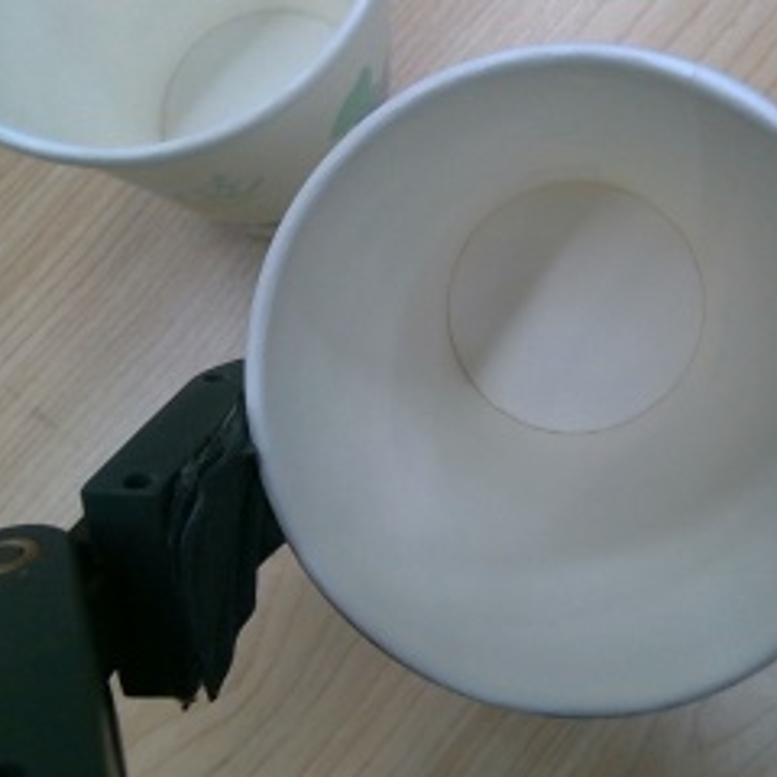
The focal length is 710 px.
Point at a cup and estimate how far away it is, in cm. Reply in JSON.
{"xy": [577, 370], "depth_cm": 14.2}
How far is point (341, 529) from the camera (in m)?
0.088
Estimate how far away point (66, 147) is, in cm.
8.4
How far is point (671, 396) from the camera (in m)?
0.130
